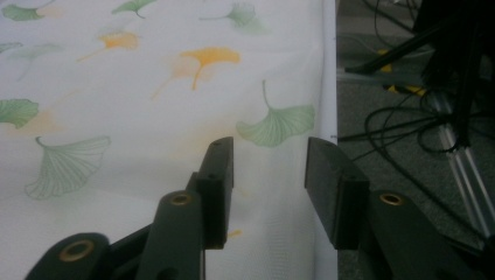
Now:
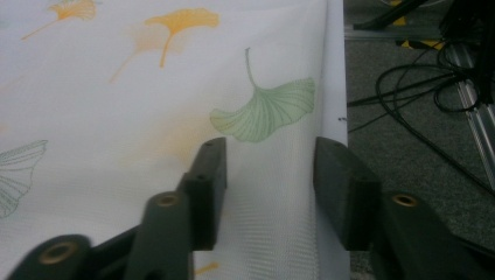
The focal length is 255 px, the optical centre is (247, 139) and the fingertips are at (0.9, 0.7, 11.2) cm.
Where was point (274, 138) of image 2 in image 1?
[285, 141]
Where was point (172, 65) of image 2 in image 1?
[202, 89]
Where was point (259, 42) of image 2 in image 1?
[272, 76]
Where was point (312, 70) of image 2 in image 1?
[312, 99]
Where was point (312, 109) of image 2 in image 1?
[312, 126]
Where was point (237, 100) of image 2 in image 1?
[256, 117]
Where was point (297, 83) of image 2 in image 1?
[301, 107]
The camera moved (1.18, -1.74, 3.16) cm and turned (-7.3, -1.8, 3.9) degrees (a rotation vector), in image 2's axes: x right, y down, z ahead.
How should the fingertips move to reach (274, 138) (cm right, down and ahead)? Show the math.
In image 1: (285, 141)
Lens distortion: small
With the camera's turn undone = (285, 141) rotated by (7.3, 1.8, -3.9) degrees = (292, 105)
Disparity in y = 105 - 138 = -33 px
Pixels from centre = 105 - 139 = -34 px
Depth = (focal length * move down - pixels from centre * move ahead) / disparity = (255 * (-1.74) - (-34) * 3.16) / (-33) = (-443.7 - (-107.44)) / (-33) = -336.26 / (-33) = 10.2 cm
Right of the camera = (x - centre x) * depth / focal length = (274 - 247) * 10.2 / 255 = 1.1 cm
Down from the camera = (y - centre y) * depth / focal length = (138 - 139) * 10.2 / 255 = 0.0 cm
From the fingertips = (right, down, depth) - fingertips = (1.1, 0.0, 10.2) - (0.9, 0.7, 11.2) = (0.2, -0.7, -1.0) cm
Would closing now pinch that exact spot? yes
